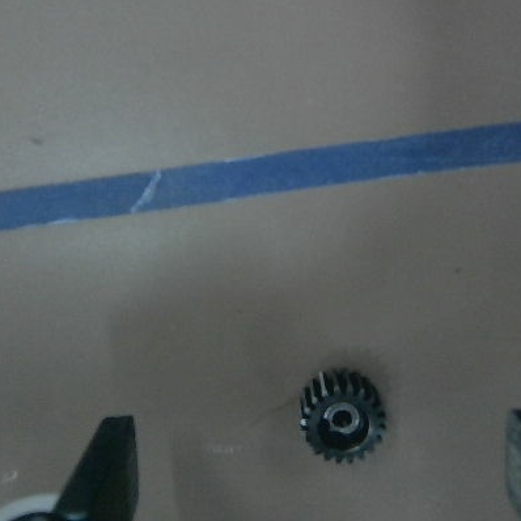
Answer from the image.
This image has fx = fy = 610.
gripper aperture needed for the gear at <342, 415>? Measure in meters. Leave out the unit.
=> 0.022
